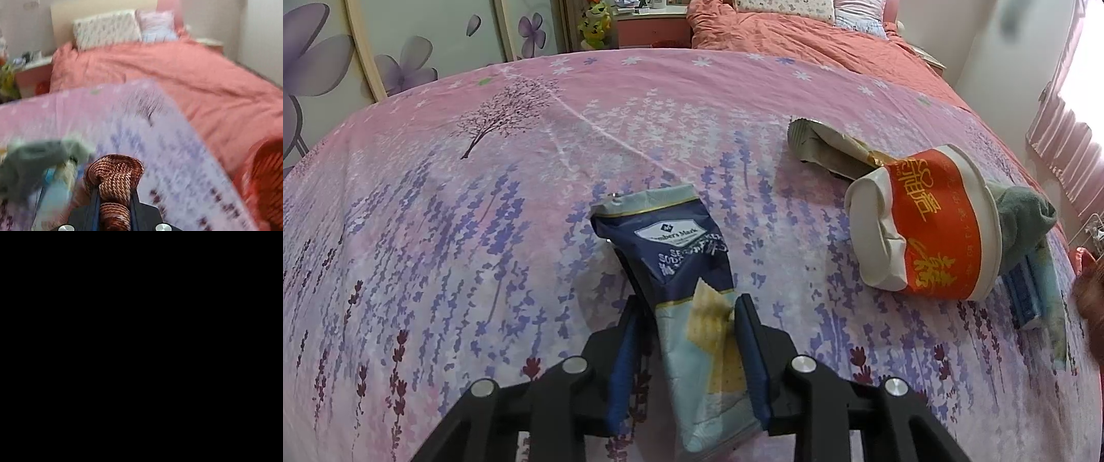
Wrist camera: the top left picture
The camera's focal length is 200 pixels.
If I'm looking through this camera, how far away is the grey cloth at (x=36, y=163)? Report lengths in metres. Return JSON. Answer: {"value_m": 0.183}
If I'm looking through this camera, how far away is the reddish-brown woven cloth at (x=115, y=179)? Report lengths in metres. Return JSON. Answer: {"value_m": 0.107}
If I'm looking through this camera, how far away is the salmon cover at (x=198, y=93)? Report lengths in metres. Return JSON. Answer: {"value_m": 1.053}
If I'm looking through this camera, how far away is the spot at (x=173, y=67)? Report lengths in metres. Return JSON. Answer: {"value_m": 1.404}
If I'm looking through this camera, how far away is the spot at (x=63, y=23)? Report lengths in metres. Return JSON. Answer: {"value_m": 1.881}
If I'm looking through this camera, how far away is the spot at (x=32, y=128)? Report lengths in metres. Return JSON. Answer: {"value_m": 0.326}
